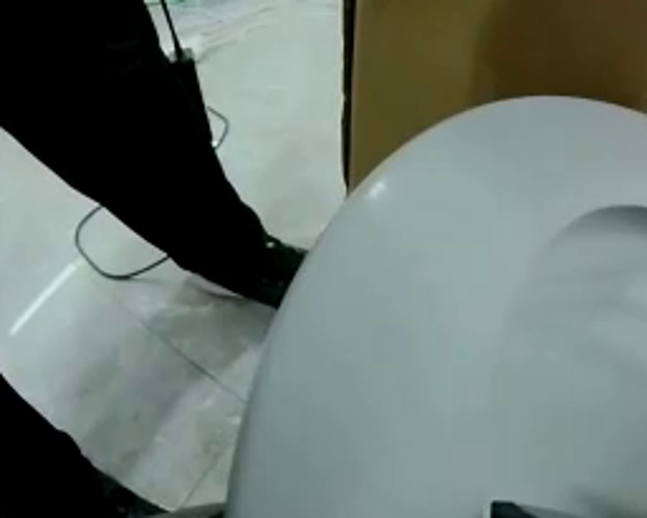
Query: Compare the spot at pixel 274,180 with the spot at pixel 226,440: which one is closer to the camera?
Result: That's the spot at pixel 226,440.
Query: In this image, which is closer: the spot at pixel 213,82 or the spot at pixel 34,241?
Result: That's the spot at pixel 34,241.
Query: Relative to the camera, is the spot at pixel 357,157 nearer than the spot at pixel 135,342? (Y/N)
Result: Y.
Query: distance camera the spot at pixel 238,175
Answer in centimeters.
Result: It's 81.2 centimeters away.
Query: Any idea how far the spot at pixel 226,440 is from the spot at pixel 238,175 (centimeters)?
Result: Somewhere around 53.3 centimeters.
